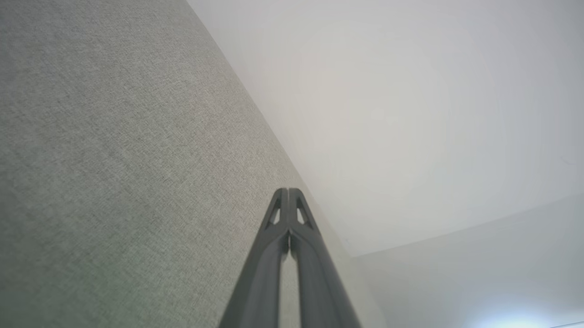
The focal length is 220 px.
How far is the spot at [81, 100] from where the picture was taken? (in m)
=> 0.149
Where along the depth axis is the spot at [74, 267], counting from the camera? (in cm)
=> 11.2
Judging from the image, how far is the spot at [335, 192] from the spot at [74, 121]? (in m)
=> 0.686
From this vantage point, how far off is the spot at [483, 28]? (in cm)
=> 43.5
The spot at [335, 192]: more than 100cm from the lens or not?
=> No.
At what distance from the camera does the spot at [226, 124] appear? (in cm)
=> 29.1
